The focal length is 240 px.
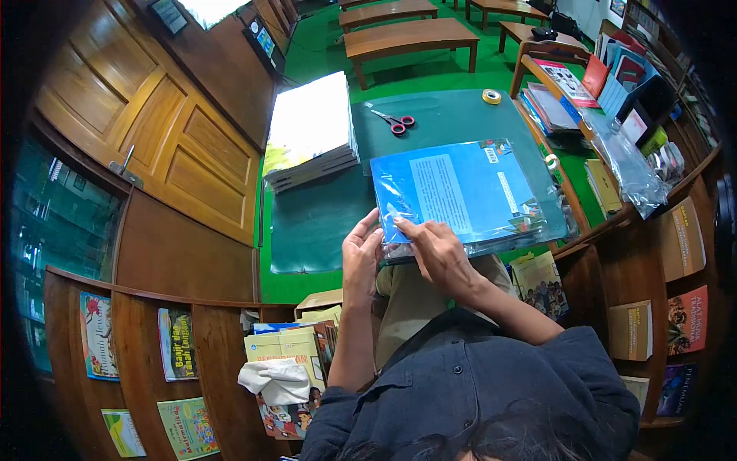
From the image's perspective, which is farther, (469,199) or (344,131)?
(344,131)

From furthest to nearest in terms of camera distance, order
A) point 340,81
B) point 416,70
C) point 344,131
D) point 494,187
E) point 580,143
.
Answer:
point 416,70 > point 580,143 > point 340,81 > point 344,131 > point 494,187

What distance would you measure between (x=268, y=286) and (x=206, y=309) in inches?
24.51

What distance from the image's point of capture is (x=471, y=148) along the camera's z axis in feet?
1.389

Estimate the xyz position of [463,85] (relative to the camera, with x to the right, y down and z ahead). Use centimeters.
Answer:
(66.9, -108.5, 139.4)

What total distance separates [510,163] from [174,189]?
120.1cm

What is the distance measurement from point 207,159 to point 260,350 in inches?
39.49

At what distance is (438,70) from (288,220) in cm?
162.4

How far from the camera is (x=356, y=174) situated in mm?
469

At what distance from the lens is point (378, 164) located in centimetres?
44.7

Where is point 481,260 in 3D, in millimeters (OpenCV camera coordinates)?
(275, 68, 547)

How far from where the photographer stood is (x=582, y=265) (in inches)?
24.47

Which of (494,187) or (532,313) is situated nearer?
(532,313)

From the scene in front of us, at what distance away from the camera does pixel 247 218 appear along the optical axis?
1.305 m

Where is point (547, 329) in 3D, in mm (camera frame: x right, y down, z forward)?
(276, 150, 271)

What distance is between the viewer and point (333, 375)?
0.331 m

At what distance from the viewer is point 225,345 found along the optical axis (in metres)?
0.623

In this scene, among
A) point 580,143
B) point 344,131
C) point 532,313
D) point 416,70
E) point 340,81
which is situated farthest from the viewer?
point 416,70

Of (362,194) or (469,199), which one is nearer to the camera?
(469,199)

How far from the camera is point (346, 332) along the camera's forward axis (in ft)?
1.045

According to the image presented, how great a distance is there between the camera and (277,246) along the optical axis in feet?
1.497

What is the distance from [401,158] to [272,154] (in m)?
0.284

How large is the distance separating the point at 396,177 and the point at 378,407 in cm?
37.5
